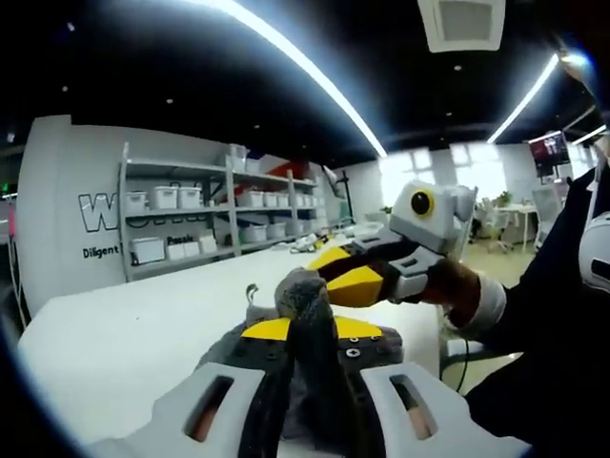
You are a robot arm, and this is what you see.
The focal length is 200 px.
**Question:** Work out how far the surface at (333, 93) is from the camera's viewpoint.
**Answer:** From the viewpoint of this photo, the surface at (333, 93) is 2.25 m away.

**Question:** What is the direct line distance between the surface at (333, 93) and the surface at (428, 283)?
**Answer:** The direct distance between the surface at (333, 93) and the surface at (428, 283) works out to 2.79 m.

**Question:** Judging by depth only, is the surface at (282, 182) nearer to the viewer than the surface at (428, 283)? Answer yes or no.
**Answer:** No

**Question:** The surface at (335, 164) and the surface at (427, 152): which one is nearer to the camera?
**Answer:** When the surface at (335, 164) and the surface at (427, 152) are compared by distance to the camera, the closer is the surface at (427, 152).

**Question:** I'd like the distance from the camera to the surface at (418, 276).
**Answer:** Relative to the camera, the surface at (418, 276) sits at a depth of 0.16 m.

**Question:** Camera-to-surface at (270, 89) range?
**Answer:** The camera is separated from the surface at (270, 89) by 2.41 m.

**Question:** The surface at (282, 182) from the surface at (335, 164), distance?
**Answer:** The real-world distance between the surface at (282, 182) and the surface at (335, 164) is approximately 2.71 m.

